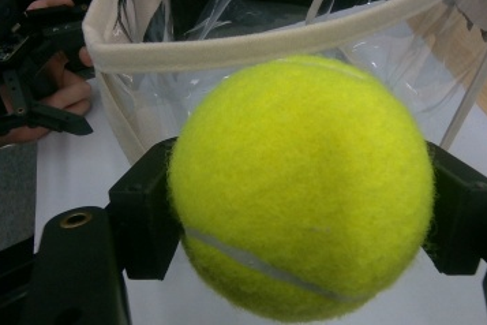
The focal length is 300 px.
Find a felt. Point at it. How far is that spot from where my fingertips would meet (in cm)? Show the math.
Where the fingertips would meet: pixel (292, 183), depth ~ 11.2 cm
Felt: pixel (302, 187), depth ~ 6.2 cm
Forward = object depth - fingertip depth = 6.2 - 11.2 = -5.0 cm
Right of the fingertips ~ -0.2 cm
Down from the fingertips ~ -0.3 cm
Total distance = sqrt(forward**2 + right**2 + down**2) = sqrt((-5.0)**2 + (-0.2)**2 + (-0.3)**2) = 5.0 cm
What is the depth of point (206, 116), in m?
0.072
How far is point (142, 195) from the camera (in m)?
0.071
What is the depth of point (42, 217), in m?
0.301
